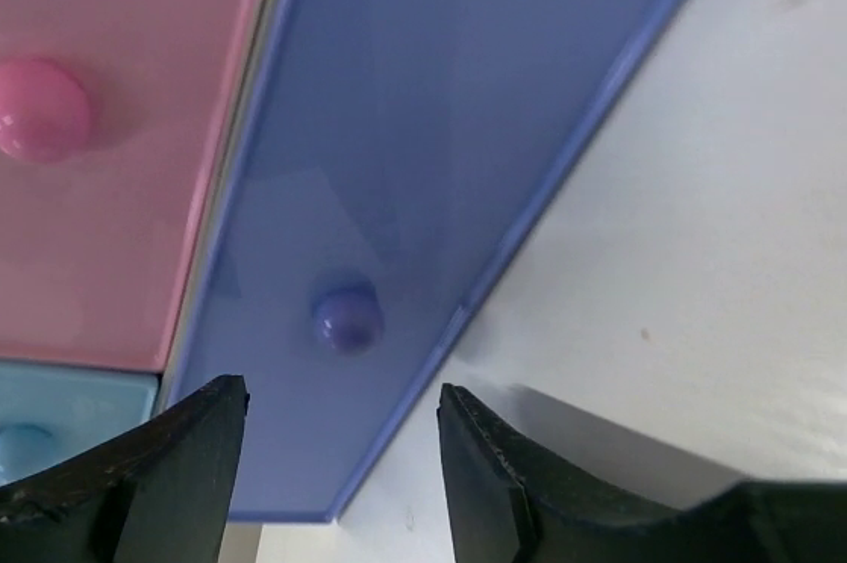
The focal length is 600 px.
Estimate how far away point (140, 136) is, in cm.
12.7
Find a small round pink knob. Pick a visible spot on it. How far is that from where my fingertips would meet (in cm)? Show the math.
Where the fingertips would meet: pixel (337, 394), depth ≈ 14.9 cm
Small round pink knob: pixel (34, 106), depth ≈ 11.3 cm
Forward = object depth − fingertip depth = 11.3 − 14.9 = -3.6 cm
Right of the fingertips ≈ -5.7 cm
Down from the fingertips ≈ -5.9 cm
Straight-line distance = √(forward² + right² + down²) = √((-3.6)² + (-5.7)² + (-5.9)²) = 9.0 cm
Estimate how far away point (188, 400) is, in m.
0.12
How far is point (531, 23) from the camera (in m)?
0.12
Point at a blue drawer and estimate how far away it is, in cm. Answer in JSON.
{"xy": [434, 94], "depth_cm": 12.8}
